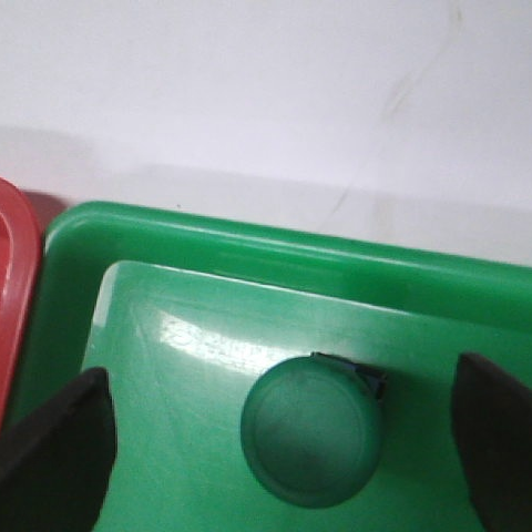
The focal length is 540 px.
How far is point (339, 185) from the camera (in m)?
0.235
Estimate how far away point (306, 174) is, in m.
0.240
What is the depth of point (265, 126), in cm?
24.9
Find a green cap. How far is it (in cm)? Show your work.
Location: (314, 430)
Endpoints: (241, 427), (382, 433)
Apparent size = √((382 - 241)² + (433 - 427)²) = 141 px
Real size ≈ 3.8 cm
Distance = focal length × real size / apparent size = 540 × 3.8 / 141 = 14.6 cm
